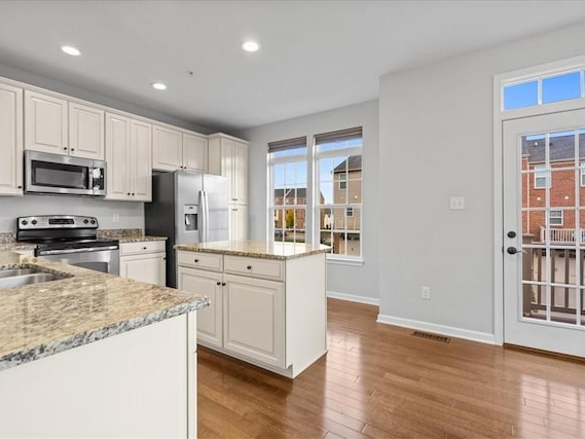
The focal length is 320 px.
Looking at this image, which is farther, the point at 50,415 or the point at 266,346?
the point at 266,346

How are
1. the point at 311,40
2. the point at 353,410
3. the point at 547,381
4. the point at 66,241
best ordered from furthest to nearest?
1. the point at 66,241
2. the point at 311,40
3. the point at 547,381
4. the point at 353,410

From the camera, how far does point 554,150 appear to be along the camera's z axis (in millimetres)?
2648

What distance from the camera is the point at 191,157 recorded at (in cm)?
441

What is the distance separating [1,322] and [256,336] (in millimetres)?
1738

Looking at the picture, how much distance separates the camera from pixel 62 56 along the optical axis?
9.18ft

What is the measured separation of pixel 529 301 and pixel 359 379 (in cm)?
170

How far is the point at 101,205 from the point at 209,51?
222 centimetres

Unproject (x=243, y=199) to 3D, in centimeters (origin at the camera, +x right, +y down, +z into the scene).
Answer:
(-80, -31, 508)

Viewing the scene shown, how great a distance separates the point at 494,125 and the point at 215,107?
322 cm

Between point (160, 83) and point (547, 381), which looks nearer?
point (547, 381)

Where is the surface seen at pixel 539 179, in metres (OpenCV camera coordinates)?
(2.06, -0.34, 2.70)

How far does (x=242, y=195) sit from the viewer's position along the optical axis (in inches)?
199

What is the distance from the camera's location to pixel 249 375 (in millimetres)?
2203

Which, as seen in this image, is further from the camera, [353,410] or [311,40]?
[311,40]

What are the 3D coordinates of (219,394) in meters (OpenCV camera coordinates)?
(-0.46, 1.10, 1.97)

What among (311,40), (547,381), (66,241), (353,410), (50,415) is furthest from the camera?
(66,241)

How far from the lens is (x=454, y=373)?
227 cm

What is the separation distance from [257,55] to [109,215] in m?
2.55

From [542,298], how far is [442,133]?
1661 millimetres

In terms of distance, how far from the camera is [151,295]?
2.96 ft

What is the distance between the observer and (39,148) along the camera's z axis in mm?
2944

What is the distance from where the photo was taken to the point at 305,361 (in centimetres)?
233
